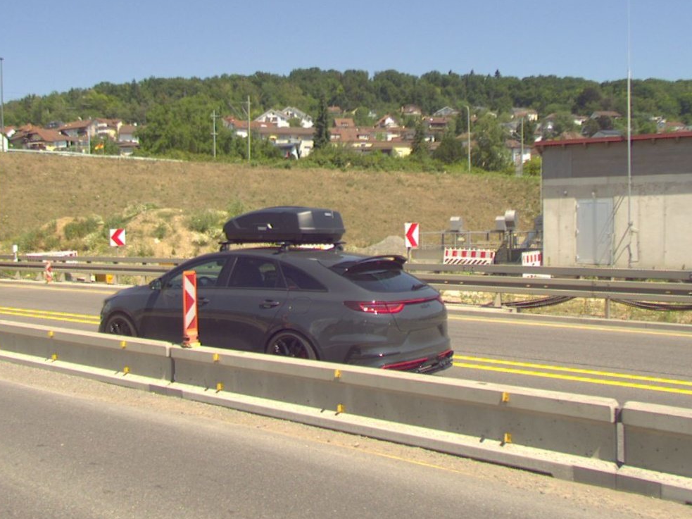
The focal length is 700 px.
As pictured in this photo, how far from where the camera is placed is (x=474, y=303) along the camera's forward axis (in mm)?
6512

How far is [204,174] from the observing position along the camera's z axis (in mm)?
64259

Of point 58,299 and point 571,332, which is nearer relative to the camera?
point 571,332

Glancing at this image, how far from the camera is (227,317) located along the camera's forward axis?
21.6ft

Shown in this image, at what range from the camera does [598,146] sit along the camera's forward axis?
25.2m

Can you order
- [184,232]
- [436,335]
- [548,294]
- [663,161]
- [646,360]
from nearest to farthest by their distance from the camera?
1. [436,335]
2. [646,360]
3. [548,294]
4. [663,161]
5. [184,232]

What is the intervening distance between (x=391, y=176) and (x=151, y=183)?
25.9m

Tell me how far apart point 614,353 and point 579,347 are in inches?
25.5

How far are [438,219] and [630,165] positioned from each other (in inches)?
1705

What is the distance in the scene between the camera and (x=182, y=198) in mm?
58928

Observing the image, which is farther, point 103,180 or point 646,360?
point 103,180

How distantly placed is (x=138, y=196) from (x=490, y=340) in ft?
177

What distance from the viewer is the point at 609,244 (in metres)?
25.2

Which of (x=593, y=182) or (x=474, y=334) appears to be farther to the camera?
(x=593, y=182)

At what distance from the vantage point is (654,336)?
10895 mm

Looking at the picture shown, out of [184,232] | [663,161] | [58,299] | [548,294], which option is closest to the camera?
[548,294]

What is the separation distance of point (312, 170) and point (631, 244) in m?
48.5

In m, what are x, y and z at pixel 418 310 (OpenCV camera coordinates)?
(0.63, 0.43, 6.34)

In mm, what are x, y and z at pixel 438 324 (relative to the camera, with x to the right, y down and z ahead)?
(781, 538, 6139)

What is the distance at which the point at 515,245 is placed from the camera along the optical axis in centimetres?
2964

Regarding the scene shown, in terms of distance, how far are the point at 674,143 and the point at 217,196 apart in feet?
141

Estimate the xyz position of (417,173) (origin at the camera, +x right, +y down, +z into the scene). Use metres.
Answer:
(7.48, -8.96, 75.88)

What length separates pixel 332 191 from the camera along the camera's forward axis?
67.7 metres
